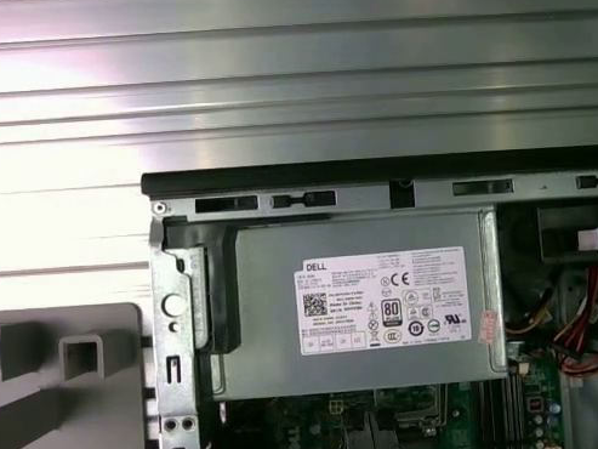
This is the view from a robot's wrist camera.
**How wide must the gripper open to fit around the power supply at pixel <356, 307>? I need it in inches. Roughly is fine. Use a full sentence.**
The physical width of the power supply at pixel <356, 307> comes out to 3 in.

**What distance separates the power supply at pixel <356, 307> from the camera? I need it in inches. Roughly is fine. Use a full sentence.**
The distance between the camera and the power supply at pixel <356, 307> comes out to 8 in.

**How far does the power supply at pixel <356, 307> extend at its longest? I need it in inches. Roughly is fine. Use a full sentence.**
The actual length of the power supply at pixel <356, 307> is close to 4 in.

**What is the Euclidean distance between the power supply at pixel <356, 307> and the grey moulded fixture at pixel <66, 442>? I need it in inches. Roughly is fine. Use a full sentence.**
The distance separating the power supply at pixel <356, 307> and the grey moulded fixture at pixel <66, 442> is roughly 11 in.

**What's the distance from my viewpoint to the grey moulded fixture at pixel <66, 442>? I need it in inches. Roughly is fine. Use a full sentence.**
The grey moulded fixture at pixel <66, 442> is at a depth of 14 in.

